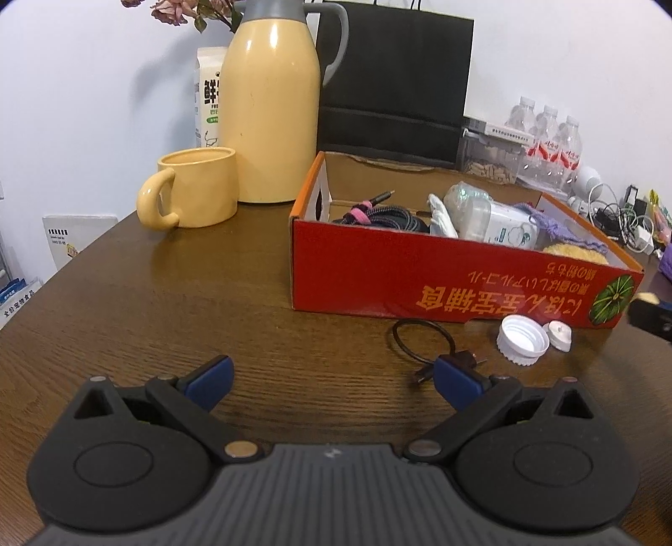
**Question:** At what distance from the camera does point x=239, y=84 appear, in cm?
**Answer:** 31.5 cm from the camera.

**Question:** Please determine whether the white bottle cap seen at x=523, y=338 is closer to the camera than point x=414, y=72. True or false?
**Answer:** true

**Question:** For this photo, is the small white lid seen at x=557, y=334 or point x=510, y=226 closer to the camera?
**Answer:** the small white lid seen at x=557, y=334

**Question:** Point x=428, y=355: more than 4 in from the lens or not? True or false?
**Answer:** true

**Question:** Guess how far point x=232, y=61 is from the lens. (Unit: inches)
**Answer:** Roughly 11.9 in.

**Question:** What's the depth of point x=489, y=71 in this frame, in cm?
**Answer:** Maybe 46.8 cm.

